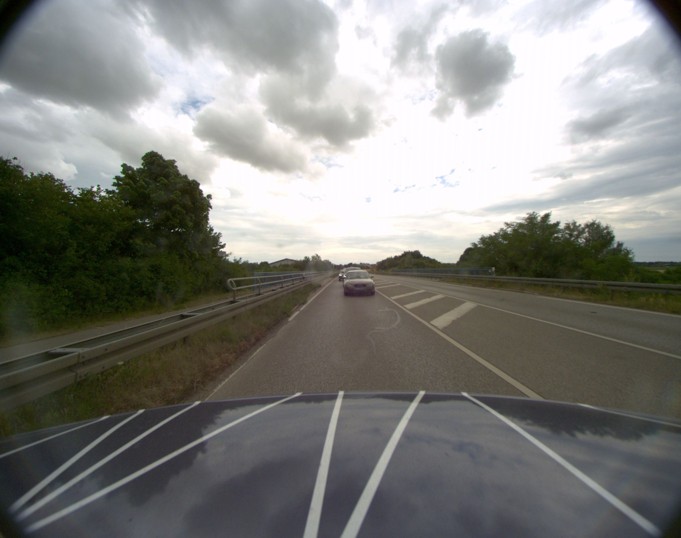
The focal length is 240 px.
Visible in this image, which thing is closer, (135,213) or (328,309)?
(328,309)

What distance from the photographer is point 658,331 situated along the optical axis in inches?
216

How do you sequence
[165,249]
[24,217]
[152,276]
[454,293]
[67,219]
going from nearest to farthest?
[24,217]
[67,219]
[152,276]
[165,249]
[454,293]

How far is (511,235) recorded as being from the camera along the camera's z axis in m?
16.8

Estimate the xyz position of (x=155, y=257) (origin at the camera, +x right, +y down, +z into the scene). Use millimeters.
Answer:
(-9047, -685, 11622)

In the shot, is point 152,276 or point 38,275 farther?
point 152,276

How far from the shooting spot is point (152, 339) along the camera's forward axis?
3.86 m

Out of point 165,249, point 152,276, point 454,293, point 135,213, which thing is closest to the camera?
point 152,276

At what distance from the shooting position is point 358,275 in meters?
14.7

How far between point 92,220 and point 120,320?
3891 mm

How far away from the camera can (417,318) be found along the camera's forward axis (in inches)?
301

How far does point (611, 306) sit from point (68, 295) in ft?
59.5

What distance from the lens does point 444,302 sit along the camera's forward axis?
1060 cm

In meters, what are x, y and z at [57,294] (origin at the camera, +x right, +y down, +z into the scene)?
(-8.65, 0.70, 7.27)

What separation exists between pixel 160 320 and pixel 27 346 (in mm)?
2720

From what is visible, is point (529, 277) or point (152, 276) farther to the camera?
point (529, 277)

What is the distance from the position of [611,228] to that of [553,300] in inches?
414

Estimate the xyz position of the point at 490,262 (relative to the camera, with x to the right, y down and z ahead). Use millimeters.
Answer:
(11165, -656, 17954)

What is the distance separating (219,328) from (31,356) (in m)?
4.15

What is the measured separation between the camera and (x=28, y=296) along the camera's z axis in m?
6.60

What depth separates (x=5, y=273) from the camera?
263 inches

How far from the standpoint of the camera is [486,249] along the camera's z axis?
19.9m

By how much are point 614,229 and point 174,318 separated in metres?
24.7
